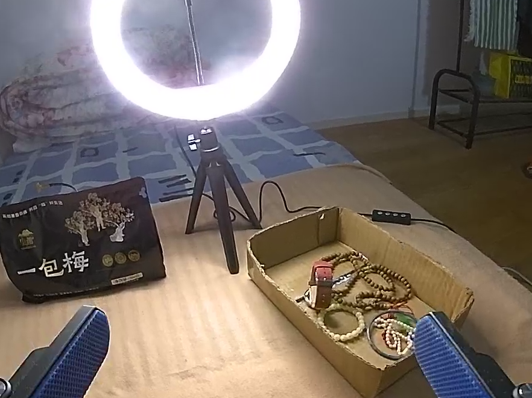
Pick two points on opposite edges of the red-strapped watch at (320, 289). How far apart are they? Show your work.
Actual size: about 6.0 cm
Endpoints: (319, 310), (322, 260)
Apparent size = sqrt((322 - 319)^2 + (310 - 260)^2) = 50 px
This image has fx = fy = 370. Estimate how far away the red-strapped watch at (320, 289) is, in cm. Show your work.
Depth = focal length * actual size / apparent size = 370 * 6.0 / 50 = 44.4 cm
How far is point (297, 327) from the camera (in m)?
0.427
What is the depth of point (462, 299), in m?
0.381
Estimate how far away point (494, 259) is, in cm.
101.6
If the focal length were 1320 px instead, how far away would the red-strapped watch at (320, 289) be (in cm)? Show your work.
Depth = focal length * actual size / apparent size = 1320 * 6.0 / 50 = 158.4 cm
